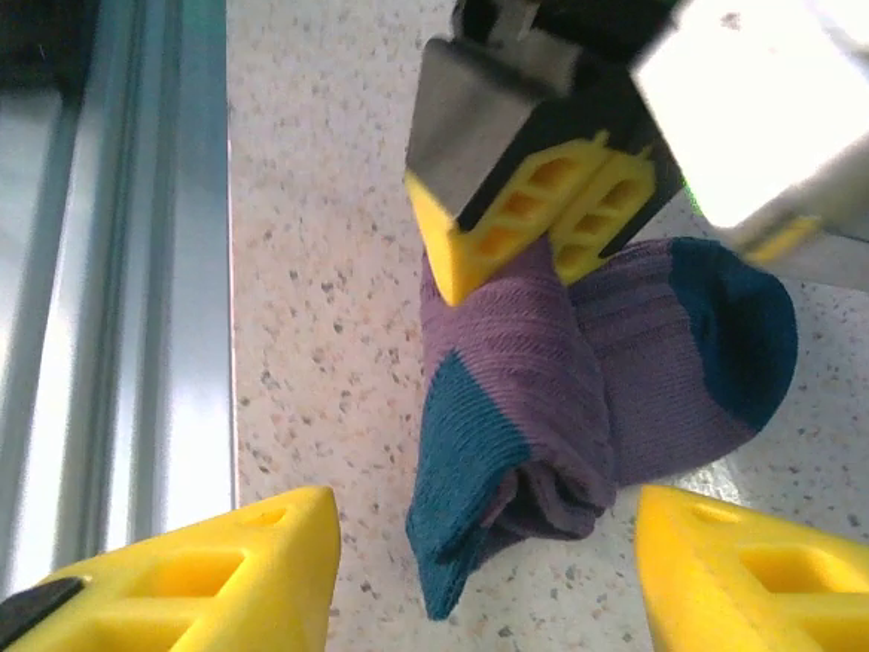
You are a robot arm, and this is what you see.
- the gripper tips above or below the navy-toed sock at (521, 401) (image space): Below.
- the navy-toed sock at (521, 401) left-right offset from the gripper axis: Right by 8 millimetres.
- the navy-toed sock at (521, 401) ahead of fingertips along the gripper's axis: 33 millimetres.
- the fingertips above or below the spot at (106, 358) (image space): Below.
